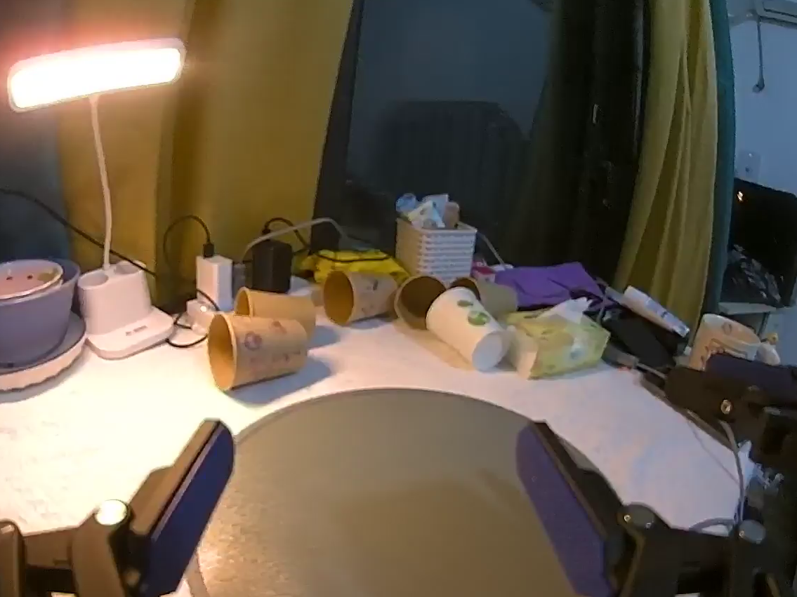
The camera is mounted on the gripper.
Input: Someone named the side of the brown cup at x=258, y=350 that the white cup at x=468, y=319 is on and got it right. Which side did they name, right or left?
Options: left | right
Output: right
Input: If the brown cup at x=258, y=350 and the white cup at x=468, y=319 got mixed up and traded places, where would the white cup at x=468, y=319 sit relative to the brown cup at x=258, y=350 afterward, left or right?
Options: left | right
Output: left
